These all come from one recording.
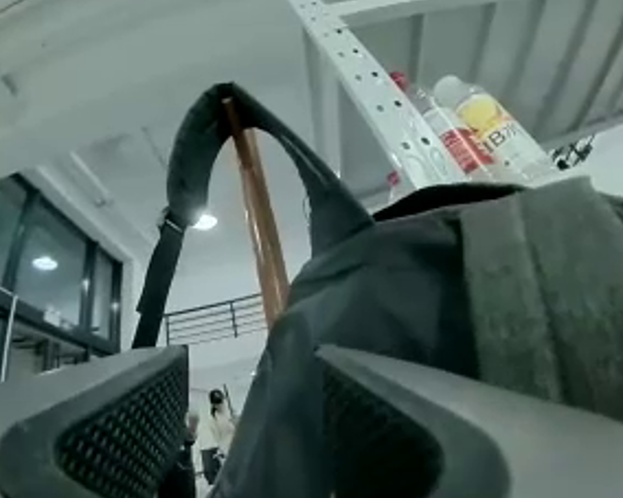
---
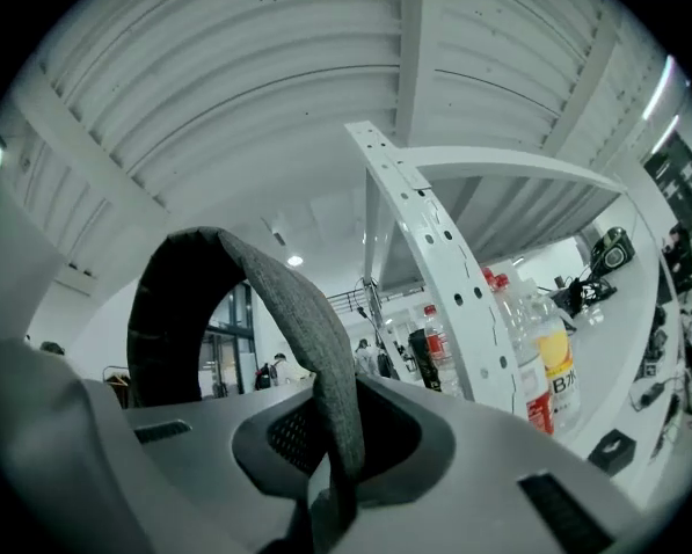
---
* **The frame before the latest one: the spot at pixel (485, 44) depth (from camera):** 59 cm
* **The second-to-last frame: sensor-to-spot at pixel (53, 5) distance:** 86 cm
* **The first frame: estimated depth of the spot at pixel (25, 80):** 108 cm
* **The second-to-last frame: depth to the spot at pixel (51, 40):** 98 cm
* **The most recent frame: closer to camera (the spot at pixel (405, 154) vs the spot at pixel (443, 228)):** The spot at pixel (443, 228)
